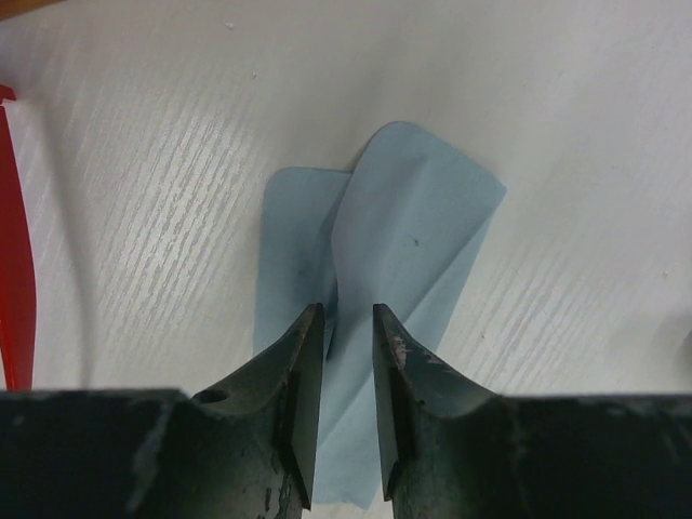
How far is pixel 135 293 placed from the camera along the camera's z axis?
0.141 meters

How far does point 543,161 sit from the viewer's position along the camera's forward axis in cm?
15.2

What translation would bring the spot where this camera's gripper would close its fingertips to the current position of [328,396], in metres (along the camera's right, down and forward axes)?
(-0.007, 0.033, 0.012)

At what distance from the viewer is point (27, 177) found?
127 mm

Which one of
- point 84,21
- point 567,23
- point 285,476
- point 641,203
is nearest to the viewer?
point 285,476

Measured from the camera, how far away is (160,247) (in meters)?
0.139

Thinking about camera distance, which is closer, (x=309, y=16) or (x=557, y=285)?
(x=309, y=16)

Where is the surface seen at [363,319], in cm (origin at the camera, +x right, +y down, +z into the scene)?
(0.4, 2.2, 15.5)

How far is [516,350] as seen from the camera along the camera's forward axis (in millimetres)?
171

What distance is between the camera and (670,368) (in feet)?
0.611

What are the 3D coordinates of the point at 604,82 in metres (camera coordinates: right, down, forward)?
(0.090, -0.063, 0.149)

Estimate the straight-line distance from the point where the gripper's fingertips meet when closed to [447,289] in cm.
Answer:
4.0

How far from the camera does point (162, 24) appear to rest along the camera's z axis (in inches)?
4.83

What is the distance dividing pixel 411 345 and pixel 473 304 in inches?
2.66

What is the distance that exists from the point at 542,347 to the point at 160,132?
0.534 ft

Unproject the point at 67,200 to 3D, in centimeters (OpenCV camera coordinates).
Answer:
(-8.9, -1.8, 13.1)

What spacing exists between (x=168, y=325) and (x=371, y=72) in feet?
0.358

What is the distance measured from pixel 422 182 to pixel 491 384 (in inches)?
3.51

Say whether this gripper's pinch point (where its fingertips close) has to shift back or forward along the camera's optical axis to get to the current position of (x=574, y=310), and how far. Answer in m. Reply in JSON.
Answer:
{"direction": "forward", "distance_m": 0.021}

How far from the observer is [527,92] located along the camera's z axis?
0.476 feet

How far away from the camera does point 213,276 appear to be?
144mm

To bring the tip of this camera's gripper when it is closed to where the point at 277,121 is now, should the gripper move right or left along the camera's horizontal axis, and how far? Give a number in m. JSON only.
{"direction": "left", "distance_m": 0.022}

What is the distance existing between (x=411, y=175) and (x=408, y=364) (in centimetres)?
7.5

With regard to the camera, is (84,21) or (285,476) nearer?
(285,476)

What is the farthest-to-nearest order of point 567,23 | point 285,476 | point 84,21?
1. point 567,23
2. point 84,21
3. point 285,476

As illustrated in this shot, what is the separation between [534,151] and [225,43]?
110mm
